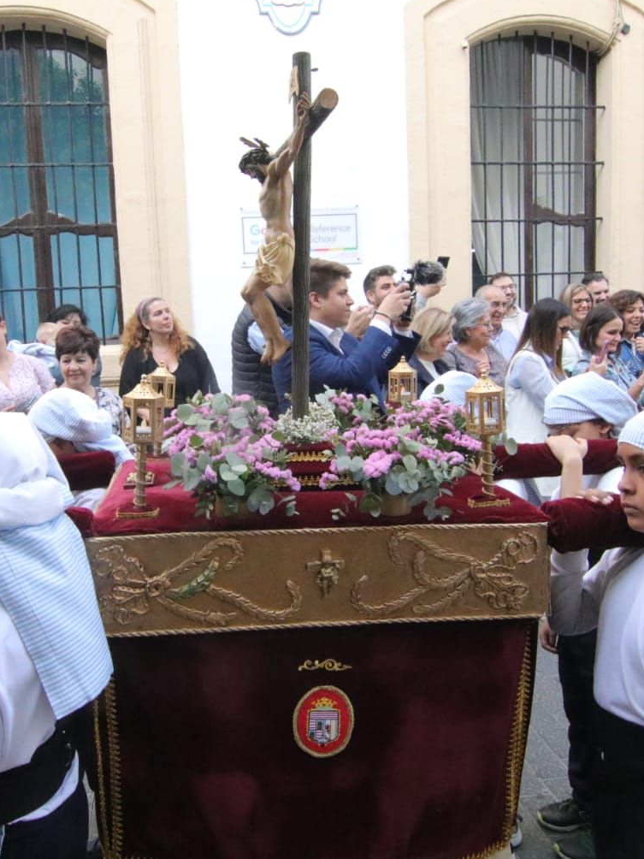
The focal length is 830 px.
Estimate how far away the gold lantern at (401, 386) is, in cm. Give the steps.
Opposite edges: (402, 360), (400, 405)
Actual size: about 14.8 cm
Apparent size = sqrt((402 - 400)^2 + (405 - 360)^2) = 45 px
Depth = focal length * actual size / apparent size = 830 * 14.8 / 45 = 273.0 cm
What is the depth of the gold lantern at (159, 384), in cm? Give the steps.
Opposite edges: (155, 369), (176, 404)
Actual size: about 10.5 cm
Apparent size = sqrt((176 - 155)^2 + (404 - 369)^2) = 41 px
Depth = focal length * actual size / apparent size = 830 * 10.5 / 41 = 212.6 cm
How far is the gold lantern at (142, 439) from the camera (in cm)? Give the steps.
Opposite edges: (144, 377), (141, 517)
Actual size: about 31.8 cm
Apparent size = sqrt((144 - 141)^2 + (517 - 377)^2) = 140 px
Depth = focal length * actual size / apparent size = 830 * 31.8 / 140 = 188.5 cm
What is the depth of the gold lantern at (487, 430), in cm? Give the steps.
Opposite edges: (485, 374), (485, 497)
Actual size: about 29.6 cm
Apparent size = 497 - 374 = 123 px
Depth = focal length * actual size / apparent size = 830 * 29.6 / 123 = 199.7 cm
